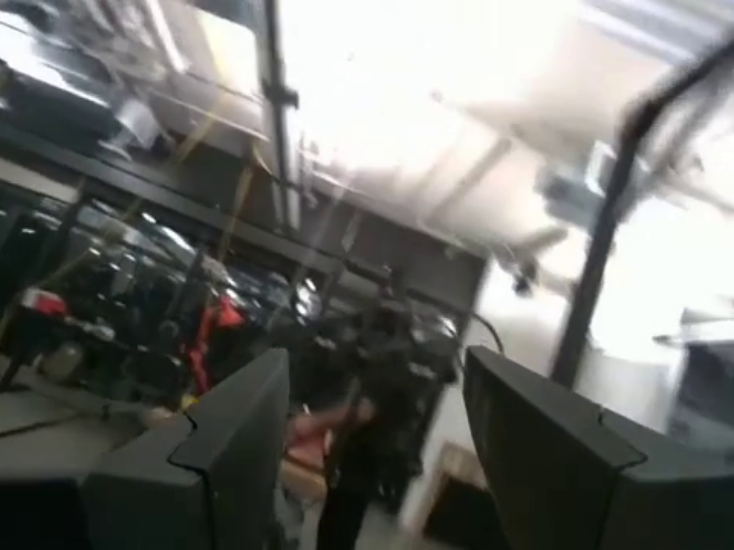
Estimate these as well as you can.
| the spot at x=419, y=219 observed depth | 5.279 meters. |
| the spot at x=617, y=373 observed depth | 4.337 meters. |
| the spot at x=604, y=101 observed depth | 2.895 meters. |
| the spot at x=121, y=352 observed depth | 4.628 meters. |
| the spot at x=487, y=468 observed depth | 0.094 meters. |
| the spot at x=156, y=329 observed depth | 4.769 meters. |
